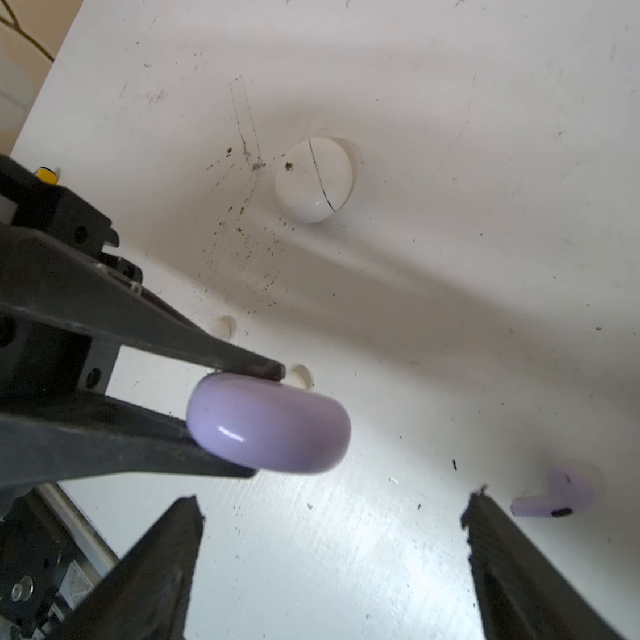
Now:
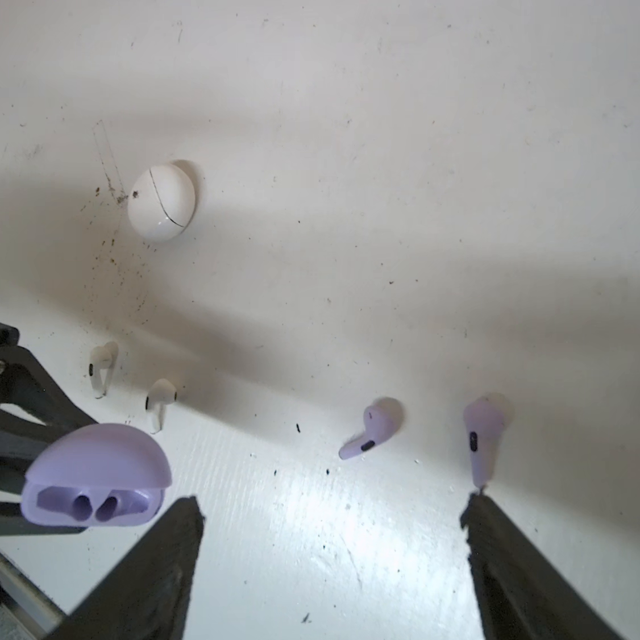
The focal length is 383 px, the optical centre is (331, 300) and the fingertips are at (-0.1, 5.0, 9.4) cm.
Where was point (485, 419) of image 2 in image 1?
out of view
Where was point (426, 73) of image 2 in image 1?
out of view
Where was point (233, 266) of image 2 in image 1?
[390, 267]
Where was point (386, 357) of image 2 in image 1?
[583, 413]
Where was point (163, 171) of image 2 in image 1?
[327, 147]
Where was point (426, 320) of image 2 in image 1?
out of view
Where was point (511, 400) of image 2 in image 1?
out of view
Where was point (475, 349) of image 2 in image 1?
out of view
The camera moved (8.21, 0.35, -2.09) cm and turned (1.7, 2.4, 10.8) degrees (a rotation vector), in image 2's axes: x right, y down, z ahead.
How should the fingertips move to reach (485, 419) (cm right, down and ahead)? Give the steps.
In image 1: out of view, so can't triangulate
Estimated depth ≈ 16.8 cm
Right of the camera ≈ 6.8 cm
Down from the camera ≈ 4.9 cm
From the fingertips = (right, down, depth) - fingertips = (6.8, 4.9, 16.8) - (-0.1, 5.0, 9.4) = (6.9, -0.1, 7.4) cm
Is that point where the fingertips would close? no
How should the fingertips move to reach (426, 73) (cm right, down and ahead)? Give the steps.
In image 1: out of view, so can't triangulate
Estimated depth ≈ 20.8 cm
Right of the camera ≈ 5.2 cm
Down from the camera ≈ -11.6 cm
From the fingertips = (right, down, depth) - fingertips = (5.2, -11.6, 20.8) - (-0.1, 5.0, 9.4) = (5.3, -16.6, 11.4) cm
Is that point where the fingertips would close? no
